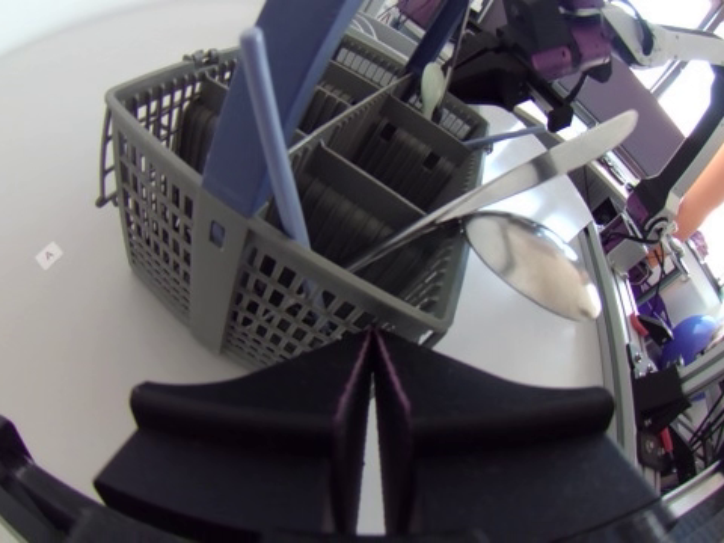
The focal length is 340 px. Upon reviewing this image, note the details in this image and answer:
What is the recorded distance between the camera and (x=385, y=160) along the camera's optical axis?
0.740ft

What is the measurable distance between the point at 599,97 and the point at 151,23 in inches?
76.03

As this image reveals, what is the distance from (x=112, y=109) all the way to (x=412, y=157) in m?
0.184

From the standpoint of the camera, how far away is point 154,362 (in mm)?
157

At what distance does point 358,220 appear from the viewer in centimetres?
15.2

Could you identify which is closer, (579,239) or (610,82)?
(579,239)

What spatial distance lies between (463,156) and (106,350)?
250 millimetres

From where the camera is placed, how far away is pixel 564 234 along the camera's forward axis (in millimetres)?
503

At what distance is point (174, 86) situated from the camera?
12.0 cm

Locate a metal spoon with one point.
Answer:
(534, 264)

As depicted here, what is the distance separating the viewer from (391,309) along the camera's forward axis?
10.4 cm

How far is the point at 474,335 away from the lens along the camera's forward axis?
274 mm

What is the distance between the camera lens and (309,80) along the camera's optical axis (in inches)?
2.89

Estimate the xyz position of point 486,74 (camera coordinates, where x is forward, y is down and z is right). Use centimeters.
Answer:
(22.1, -15.2, 9.7)

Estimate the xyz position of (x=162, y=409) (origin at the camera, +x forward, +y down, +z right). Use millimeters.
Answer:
(42, 21, -29)

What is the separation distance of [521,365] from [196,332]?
10.27 inches

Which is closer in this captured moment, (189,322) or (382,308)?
(382,308)

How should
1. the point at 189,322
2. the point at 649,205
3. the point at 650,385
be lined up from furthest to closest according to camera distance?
the point at 649,205 → the point at 650,385 → the point at 189,322
